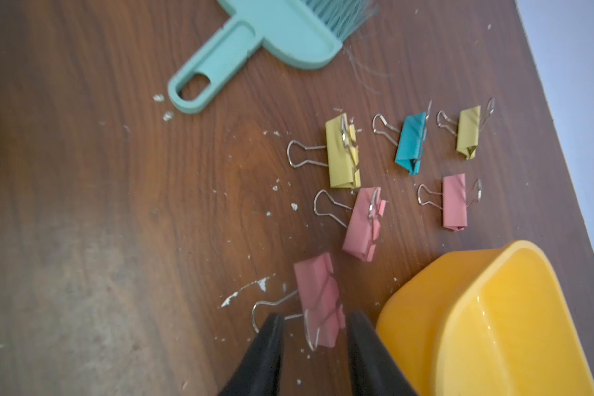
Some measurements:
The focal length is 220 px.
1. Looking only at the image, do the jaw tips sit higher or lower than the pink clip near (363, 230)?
Lower
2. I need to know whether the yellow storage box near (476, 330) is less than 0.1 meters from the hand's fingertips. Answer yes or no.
No
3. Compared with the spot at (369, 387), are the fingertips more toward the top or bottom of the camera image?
Top
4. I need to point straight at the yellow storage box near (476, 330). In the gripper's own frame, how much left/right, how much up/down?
Right: 0.179 meters / down: 0.132 meters
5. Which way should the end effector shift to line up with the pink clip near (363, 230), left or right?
Right
